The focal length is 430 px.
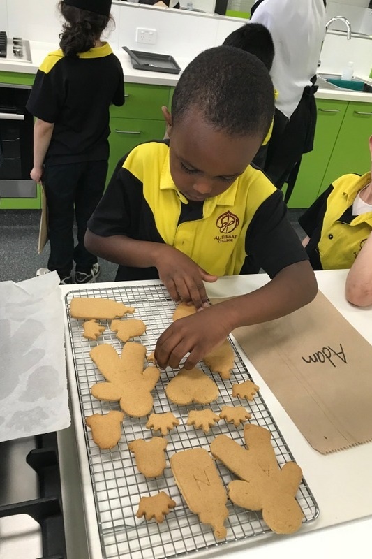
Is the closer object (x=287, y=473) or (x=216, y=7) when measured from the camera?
(x=287, y=473)

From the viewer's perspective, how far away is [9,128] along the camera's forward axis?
2027 millimetres

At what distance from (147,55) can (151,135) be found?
1.57 ft

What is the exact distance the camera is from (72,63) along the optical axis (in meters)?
1.52

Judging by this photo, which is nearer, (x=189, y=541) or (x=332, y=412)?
(x=189, y=541)

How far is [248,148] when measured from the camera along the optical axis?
0.69 meters

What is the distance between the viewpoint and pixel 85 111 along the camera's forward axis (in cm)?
165

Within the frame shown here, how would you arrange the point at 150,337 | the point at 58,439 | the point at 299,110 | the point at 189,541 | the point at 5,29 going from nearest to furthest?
1. the point at 189,541
2. the point at 58,439
3. the point at 150,337
4. the point at 299,110
5. the point at 5,29

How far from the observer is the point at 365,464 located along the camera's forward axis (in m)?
0.62

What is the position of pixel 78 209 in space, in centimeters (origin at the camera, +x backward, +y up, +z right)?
(-195, 32, -49)

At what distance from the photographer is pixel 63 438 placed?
0.60 m

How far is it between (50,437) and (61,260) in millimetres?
1487

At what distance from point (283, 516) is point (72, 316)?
0.44m

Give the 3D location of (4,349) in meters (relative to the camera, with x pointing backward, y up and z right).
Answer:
(-0.60, -0.10, -0.26)

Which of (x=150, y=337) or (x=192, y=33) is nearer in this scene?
(x=150, y=337)

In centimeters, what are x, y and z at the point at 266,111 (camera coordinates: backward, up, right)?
(-70, 27, 13)

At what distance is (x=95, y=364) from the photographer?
656 mm

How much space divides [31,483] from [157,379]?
0.22m

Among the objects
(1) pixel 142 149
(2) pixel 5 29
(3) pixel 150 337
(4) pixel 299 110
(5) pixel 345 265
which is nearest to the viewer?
(3) pixel 150 337

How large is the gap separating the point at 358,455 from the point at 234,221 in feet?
1.69

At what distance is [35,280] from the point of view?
2.29ft

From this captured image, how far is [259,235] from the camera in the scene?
0.95 m

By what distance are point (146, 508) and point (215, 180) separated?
501mm
